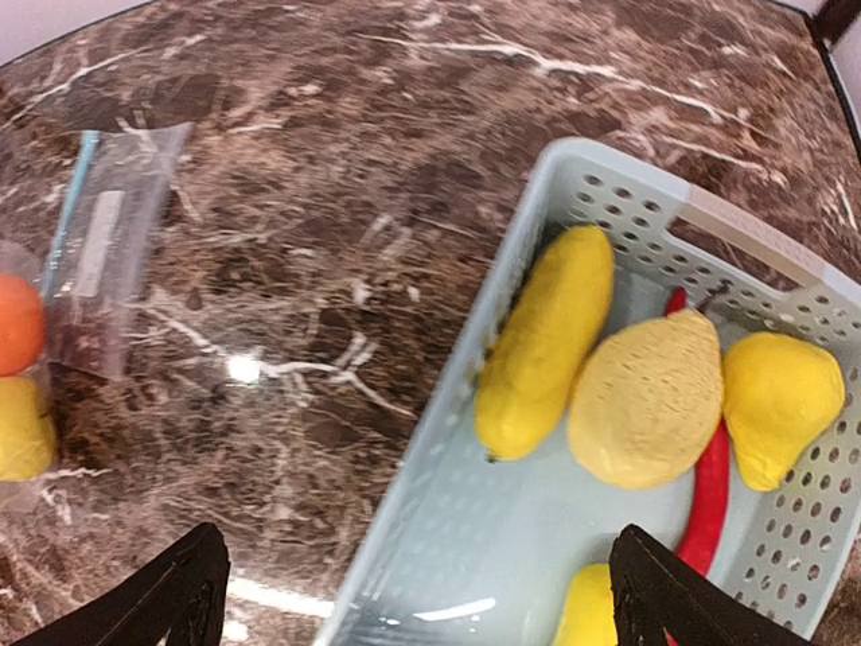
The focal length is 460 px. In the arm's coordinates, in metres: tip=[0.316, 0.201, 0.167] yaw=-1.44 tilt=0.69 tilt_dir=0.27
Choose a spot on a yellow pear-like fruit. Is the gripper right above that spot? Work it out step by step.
Yellow pear-like fruit: pixel (784, 382)
Spot straight below the gripper: (452, 484)
Error right in the picture ≈ 0.163 m
Error up in the picture ≈ 0.041 m
Picture right, in the arm's axes = (cos(yaw), sin(yaw)) = (cos(-1.44), sin(-1.44)) = (0.130, -0.991)
Picture up, in the arm's axes = (-sin(yaw), cos(yaw)) = (0.991, 0.130)
Move = error right * picture right + error up * picture up = 0.163 * (0.130, -0.991) + 0.041 * (0.991, 0.130) = (0.062, -0.156) m
Target = tip + move = (0.316, 0.201) + (0.062, -0.156) = (0.378, 0.045) m
Distance to move = sqrt(0.062^2 + (-0.156)^2) = 0.168 m
Lined up (within 0.02 m)? 0.168 >= 0.02, so no
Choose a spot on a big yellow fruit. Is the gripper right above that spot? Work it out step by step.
Big yellow fruit: pixel (557, 319)
Spot straight below the gripper: (452, 484)
Error right in the picture ≈ 0.050 m
Error up in the picture ≈ 0.077 m
Picture right, in the arm's axes = (cos(yaw), sin(yaw)) = (cos(-1.44), sin(-1.44)) = (0.130, -0.991)
Picture up, in the arm's axes = (-sin(yaw), cos(yaw)) = (0.991, 0.130)
Move = error right * picture right + error up * picture up = 0.050 * (0.130, -0.991) + 0.077 * (0.991, 0.130) = (0.083, -0.040) m
Target = tip + move = (0.316, 0.201) + (0.083, -0.040) = (0.399, 0.161) m
Distance to move = sqrt(0.083^2 + (-0.040)^2) = 0.092 m
Lined up (within 0.02 m)? 0.092 >= 0.02, so no
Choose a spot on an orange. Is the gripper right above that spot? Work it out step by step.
Orange: pixel (22, 312)
Spot straight below the gripper: (452, 484)
Error right in the picture ≈ -0.285 m
Error up in the picture ≈ 0.091 m
Picture right, in the arm's axes = (cos(yaw), sin(yaw)) = (cos(-1.44), sin(-1.44)) = (0.130, -0.991)
Picture up, in the arm's axes = (-sin(yaw), cos(yaw)) = (0.991, 0.130)
Move = error right * picture right + error up * picture up = -0.285 * (0.130, -0.991) + 0.091 * (0.991, 0.130) = (0.053, 0.294) m
Target = tip + move = (0.316, 0.201) + (0.053, 0.294) = (0.369, 0.495) m
Distance to move = sqrt(0.053^2 + 0.294^2) = 0.299 m
Lined up (within 0.02 m)? 0.299 >= 0.02, so no
